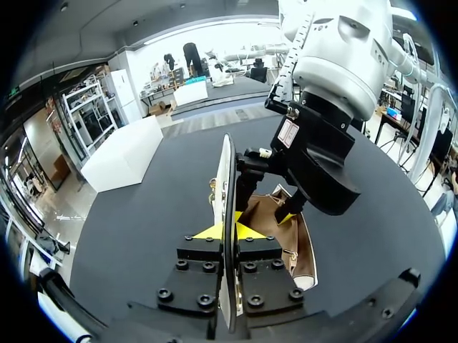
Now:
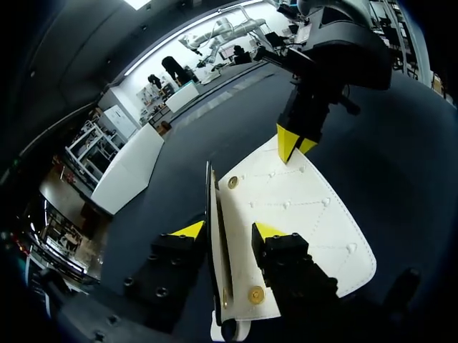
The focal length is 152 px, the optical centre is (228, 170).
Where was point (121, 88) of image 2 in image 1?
[135, 55]
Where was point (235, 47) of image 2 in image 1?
[257, 59]
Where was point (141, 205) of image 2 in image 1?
[131, 199]
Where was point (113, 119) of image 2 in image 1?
[116, 82]
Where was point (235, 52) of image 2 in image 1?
[255, 63]
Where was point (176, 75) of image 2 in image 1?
[191, 63]
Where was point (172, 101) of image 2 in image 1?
[180, 92]
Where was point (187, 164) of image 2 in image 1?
[185, 180]
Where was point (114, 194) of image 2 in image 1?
[105, 177]
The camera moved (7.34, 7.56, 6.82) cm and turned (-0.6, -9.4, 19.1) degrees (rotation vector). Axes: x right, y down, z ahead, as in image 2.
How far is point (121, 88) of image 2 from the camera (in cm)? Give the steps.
In image 1: (135, 55)
Lens distortion: too large to triangulate
Depth ≈ 396.4 cm
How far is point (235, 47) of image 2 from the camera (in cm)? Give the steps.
In image 1: (257, 59)
Lens distortion: too large to triangulate
Depth ≈ 321.6 cm
